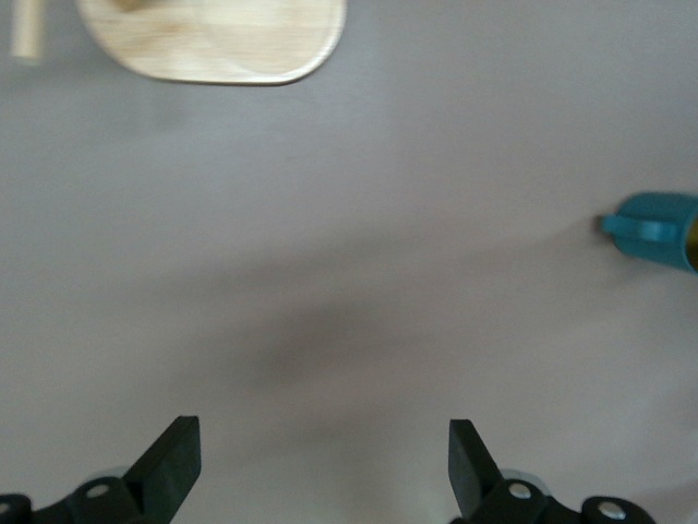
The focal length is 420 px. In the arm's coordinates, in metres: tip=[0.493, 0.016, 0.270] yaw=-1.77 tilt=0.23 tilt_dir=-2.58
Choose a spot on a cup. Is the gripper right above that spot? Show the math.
Cup: at (652, 228)
Spot straight below the gripper: (298, 261)
Gap right in the picture ~ 0.336 m
Gap up in the picture ~ 0.031 m
Picture right, in the arm's axes = (cos(yaw), sin(yaw)) = (cos(-1.77), sin(-1.77)) = (-0.198, -0.980)
Picture up, in the arm's axes = (-sin(yaw), cos(yaw)) = (0.980, -0.198)
Move = gap right * picture right + gap up * picture up = 0.336 * (-0.198, -0.980) + 0.031 * (0.980, -0.198) = (-0.036, -0.335) m
New position = tip + move = (0.493, 0.016) + (-0.036, -0.335) = (0.457, -0.319) m
Length of the move = sqrt((-0.036)**2 + (-0.335)**2) = 0.337 m
Lined up (within 0.02 m)? 0.337 >= 0.02, so no
